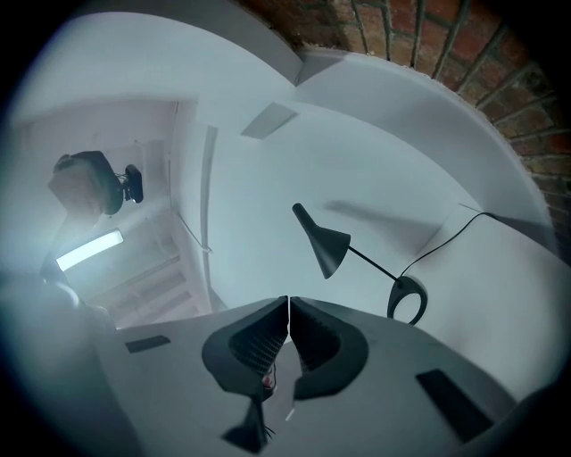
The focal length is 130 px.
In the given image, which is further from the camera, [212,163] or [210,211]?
[210,211]

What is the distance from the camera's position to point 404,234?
0.394 m

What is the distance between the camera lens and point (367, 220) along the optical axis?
45.8 cm

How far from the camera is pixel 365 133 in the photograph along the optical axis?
0.357m

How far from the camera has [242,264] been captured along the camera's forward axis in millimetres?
1034

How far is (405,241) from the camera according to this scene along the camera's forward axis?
39.9cm

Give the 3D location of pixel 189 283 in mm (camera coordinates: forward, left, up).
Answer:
(2792, 2538, -1354)

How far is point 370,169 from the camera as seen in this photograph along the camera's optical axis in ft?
1.294

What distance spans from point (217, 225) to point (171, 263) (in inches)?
93.72

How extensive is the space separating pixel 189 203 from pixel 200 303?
3.183 m

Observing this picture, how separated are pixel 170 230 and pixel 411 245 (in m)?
2.927

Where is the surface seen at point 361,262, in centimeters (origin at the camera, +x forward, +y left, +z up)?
(52.1, -30.0, -14.0)

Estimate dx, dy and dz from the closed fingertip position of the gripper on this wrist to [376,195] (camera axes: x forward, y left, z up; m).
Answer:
(0.304, -0.304, 0.172)

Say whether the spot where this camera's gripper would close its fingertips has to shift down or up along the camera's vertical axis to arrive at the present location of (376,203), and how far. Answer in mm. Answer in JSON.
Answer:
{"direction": "up", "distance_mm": 143}

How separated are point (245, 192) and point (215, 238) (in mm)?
675

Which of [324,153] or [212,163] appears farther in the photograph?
[212,163]

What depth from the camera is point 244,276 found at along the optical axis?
42.36 inches

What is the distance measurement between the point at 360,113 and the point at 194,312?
17.664 feet

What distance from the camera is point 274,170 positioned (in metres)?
0.604

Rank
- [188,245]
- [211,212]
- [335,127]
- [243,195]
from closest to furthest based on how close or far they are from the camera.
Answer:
[335,127] < [243,195] < [211,212] < [188,245]

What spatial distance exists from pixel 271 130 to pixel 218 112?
0.963 ft

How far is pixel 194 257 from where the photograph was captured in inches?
65.82

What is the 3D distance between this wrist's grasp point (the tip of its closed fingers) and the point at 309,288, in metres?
0.688

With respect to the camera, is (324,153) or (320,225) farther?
(320,225)

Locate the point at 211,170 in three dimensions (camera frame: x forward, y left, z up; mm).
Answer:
(883, 600, 450)

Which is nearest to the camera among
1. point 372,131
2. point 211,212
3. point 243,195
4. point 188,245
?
point 372,131

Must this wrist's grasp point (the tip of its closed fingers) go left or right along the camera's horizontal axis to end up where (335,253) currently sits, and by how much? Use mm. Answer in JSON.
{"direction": "right", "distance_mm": 117}
